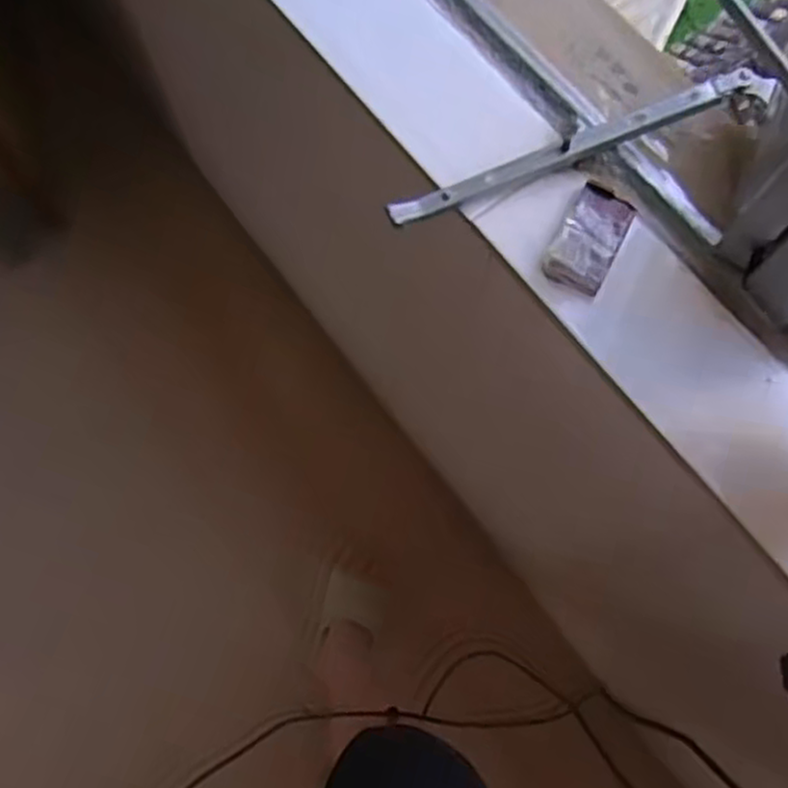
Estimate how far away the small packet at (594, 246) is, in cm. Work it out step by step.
Opposite edges: (610, 191), (563, 285)
Physical span ≈ 7.4 cm
Span in the image = √((610 − 563)² + (285 − 191)²) = 105 px
Focal length ≈ 740 px
Depth = focal length × physical span / span in the image = 740 × 7.4 / 105 = 52.2 cm
